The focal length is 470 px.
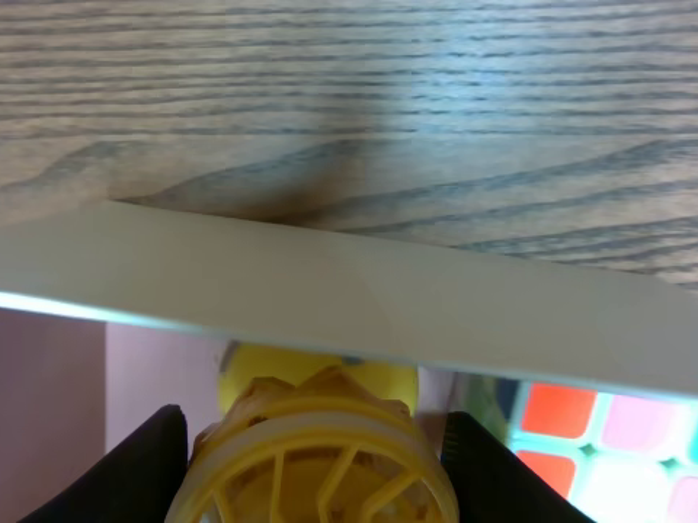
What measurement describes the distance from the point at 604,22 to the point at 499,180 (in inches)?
2.14

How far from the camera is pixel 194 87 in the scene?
0.152 metres

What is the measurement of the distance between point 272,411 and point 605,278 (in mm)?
121

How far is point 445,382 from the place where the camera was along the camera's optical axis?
17.0 centimetres

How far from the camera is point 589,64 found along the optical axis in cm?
14.8

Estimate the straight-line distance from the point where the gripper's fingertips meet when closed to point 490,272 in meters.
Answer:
0.073

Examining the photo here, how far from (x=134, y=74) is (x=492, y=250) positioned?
133mm

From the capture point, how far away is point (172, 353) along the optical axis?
17.3cm

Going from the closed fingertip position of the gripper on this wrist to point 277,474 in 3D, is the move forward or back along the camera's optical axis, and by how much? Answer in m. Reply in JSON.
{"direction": "back", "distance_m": 0.022}

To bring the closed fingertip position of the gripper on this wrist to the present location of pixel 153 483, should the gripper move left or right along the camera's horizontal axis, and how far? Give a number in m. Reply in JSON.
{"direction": "left", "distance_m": 0.024}

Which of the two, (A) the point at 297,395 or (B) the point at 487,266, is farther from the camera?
(B) the point at 487,266

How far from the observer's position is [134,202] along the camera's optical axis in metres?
0.161

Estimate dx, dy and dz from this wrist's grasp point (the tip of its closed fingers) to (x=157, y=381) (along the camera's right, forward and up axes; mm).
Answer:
(-67, 81, -12)

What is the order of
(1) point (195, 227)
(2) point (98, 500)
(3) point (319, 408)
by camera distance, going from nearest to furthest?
1. (2) point (98, 500)
2. (3) point (319, 408)
3. (1) point (195, 227)

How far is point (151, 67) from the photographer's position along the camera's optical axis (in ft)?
0.496

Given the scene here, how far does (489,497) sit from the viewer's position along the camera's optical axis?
0.237 feet

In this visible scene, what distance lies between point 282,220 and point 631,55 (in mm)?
119

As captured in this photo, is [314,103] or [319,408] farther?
[314,103]

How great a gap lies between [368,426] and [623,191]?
0.126 m

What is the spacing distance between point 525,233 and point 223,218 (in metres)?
0.101

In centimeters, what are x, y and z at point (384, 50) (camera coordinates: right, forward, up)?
(1.1, 14.8, 6.6)

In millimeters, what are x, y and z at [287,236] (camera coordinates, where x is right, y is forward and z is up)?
(-20, 150, 8)

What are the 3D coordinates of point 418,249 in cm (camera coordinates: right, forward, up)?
(2.2, 15.5, 0.4)

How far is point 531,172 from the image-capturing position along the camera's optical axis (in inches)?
6.12

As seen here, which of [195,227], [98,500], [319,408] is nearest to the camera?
[98,500]

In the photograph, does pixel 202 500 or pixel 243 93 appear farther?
pixel 243 93

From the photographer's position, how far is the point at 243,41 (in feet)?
0.487
